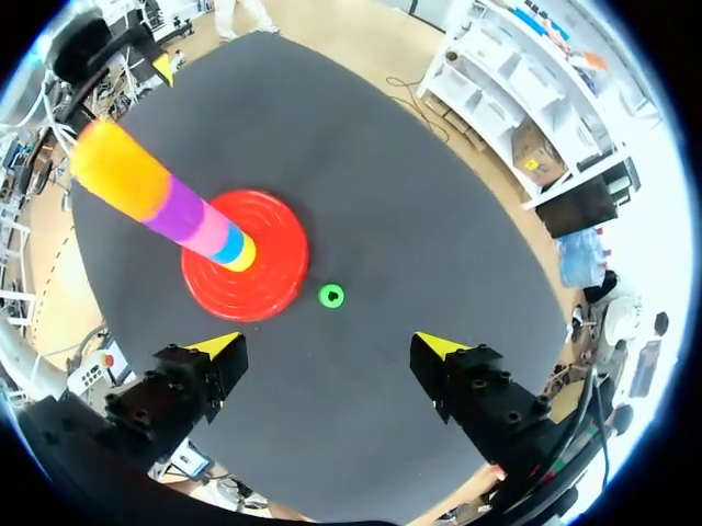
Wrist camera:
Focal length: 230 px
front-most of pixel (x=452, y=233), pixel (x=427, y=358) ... pixel (x=427, y=358)
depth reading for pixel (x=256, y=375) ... 262 millimetres
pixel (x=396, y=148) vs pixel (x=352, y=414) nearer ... pixel (x=352, y=414)
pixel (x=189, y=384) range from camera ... 55 millimetres
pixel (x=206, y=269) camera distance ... 256 millimetres
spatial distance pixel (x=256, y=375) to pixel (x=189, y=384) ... 244 millimetres
